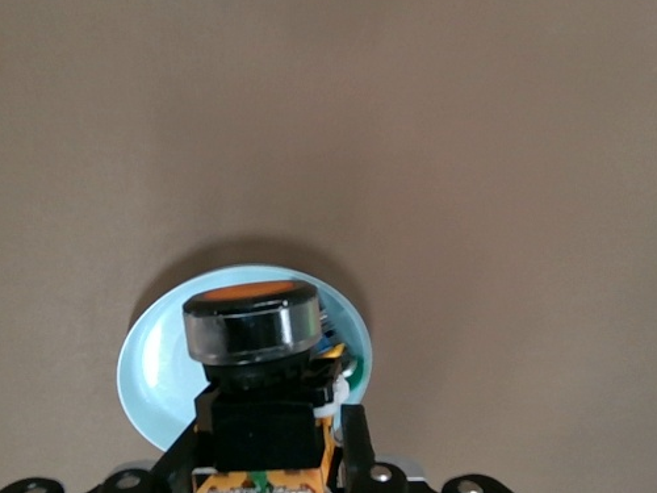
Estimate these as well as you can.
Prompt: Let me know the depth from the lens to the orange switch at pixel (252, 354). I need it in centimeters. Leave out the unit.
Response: 14

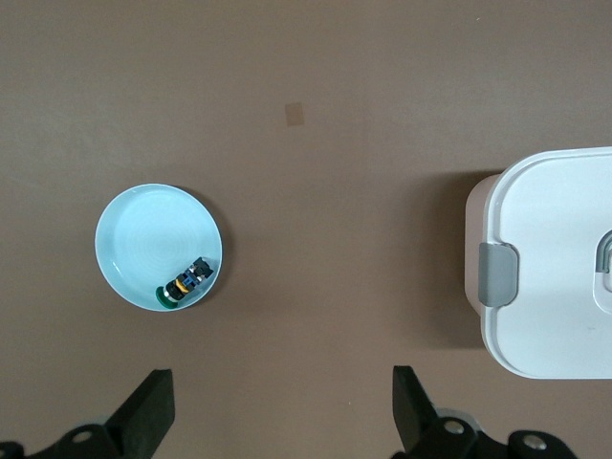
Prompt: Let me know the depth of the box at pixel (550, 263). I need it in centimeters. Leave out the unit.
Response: 36

